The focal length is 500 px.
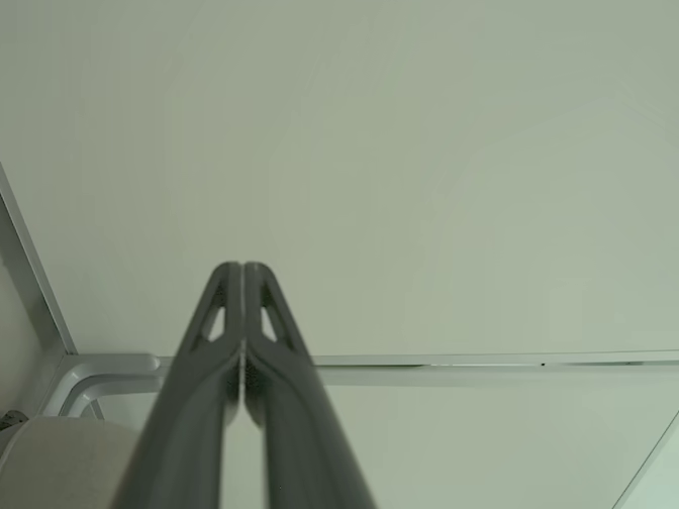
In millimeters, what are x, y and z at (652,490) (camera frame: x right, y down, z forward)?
(686, 523, 1193)

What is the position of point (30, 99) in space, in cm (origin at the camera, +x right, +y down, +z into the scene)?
(-42.8, -22.3, 63.1)

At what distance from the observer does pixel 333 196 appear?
2.562 ft

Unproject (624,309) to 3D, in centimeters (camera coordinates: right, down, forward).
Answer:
(47.1, 9.4, 92.8)

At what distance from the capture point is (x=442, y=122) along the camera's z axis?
73.0 cm

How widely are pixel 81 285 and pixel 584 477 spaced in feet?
3.72

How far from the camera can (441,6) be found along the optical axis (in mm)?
647

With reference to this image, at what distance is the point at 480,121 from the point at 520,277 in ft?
0.93

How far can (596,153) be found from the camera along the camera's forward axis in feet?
2.48

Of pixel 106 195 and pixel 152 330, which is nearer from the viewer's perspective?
pixel 106 195

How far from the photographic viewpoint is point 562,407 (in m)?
1.04

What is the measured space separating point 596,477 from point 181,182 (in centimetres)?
108.5

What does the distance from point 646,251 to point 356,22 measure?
1.863 feet

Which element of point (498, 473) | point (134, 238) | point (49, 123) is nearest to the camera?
point (49, 123)

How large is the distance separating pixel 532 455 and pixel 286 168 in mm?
823

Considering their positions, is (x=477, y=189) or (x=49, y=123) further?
(x=477, y=189)

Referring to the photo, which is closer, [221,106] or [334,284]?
[221,106]

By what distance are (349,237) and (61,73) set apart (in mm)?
491

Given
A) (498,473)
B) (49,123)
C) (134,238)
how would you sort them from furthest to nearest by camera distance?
(498,473) → (134,238) → (49,123)

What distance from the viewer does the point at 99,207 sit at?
0.74 metres

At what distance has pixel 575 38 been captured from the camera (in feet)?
2.21

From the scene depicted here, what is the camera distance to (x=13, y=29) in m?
0.58

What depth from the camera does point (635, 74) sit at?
697mm
